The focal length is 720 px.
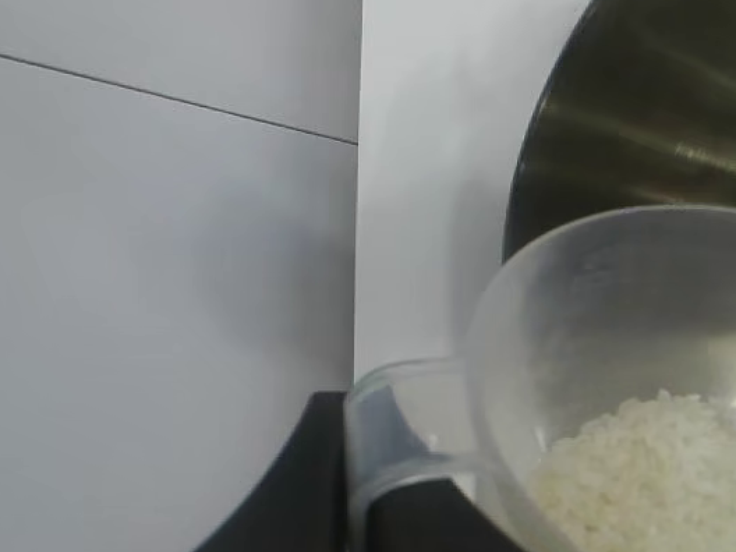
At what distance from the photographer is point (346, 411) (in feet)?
0.36

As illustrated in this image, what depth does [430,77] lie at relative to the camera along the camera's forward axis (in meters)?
0.40

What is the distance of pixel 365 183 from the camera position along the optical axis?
1.457 feet

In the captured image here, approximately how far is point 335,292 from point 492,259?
19.7cm

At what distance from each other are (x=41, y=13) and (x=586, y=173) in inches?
14.01

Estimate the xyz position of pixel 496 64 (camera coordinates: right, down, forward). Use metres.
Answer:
(0.064, -0.104, 0.357)

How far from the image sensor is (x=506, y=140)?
34.9 cm

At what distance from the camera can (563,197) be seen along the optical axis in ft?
0.71

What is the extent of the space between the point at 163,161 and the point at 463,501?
415mm

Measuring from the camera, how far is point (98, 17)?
44.9 centimetres

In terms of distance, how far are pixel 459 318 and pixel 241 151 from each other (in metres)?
0.21

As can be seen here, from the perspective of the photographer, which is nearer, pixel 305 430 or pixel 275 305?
pixel 305 430

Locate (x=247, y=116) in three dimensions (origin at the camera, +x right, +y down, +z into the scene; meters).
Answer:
(-0.085, -0.112, 0.506)

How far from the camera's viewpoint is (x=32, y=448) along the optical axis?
0.39m

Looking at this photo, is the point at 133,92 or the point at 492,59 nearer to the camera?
the point at 492,59

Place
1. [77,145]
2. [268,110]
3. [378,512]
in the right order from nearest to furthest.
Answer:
[378,512] → [77,145] → [268,110]

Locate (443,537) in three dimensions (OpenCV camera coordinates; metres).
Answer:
(0.008, 0.028, 0.077)

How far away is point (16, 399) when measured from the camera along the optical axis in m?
0.39

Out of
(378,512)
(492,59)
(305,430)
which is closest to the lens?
(378,512)

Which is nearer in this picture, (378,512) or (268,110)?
(378,512)

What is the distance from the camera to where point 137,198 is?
447 mm

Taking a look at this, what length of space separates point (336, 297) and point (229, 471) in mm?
145

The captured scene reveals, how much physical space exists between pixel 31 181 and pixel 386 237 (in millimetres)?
205
